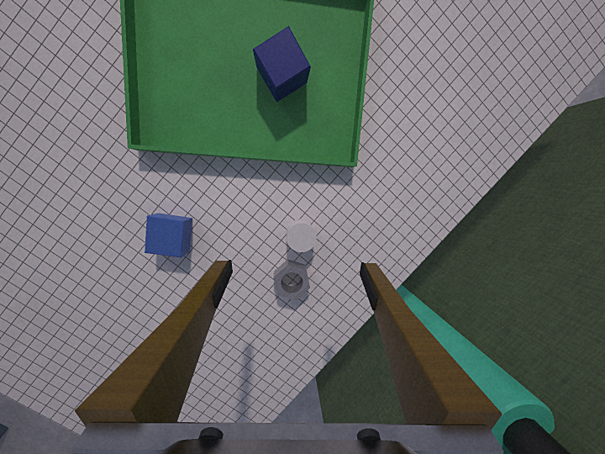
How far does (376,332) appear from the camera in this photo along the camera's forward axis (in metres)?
0.620

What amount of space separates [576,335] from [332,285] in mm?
357

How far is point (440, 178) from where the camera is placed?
0.240 metres

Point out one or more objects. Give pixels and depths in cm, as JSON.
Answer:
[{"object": "tray", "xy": [223, 87], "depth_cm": 20.6}, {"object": "cap", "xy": [301, 235], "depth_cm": 21.5}, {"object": "block", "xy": [168, 234], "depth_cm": 20.7}, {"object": "nut", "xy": [294, 288], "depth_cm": 23.8}]

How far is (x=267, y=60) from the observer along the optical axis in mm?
177

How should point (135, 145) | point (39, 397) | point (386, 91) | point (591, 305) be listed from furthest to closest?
point (591, 305), point (39, 397), point (386, 91), point (135, 145)

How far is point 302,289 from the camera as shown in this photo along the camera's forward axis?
230 millimetres

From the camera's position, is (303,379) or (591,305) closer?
(303,379)

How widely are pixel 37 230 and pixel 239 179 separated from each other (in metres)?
0.188

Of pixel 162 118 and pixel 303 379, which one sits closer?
pixel 162 118

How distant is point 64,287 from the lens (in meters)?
0.227

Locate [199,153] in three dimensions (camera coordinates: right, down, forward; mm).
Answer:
(-87, -62, 202)

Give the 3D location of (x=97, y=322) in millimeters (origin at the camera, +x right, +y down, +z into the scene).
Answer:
(-203, 94, 236)

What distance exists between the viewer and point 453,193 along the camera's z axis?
0.244 meters

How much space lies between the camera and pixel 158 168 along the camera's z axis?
0.216 metres

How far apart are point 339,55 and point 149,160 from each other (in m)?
0.192

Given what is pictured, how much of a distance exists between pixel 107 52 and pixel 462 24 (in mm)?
310

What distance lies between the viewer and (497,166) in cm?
24.3
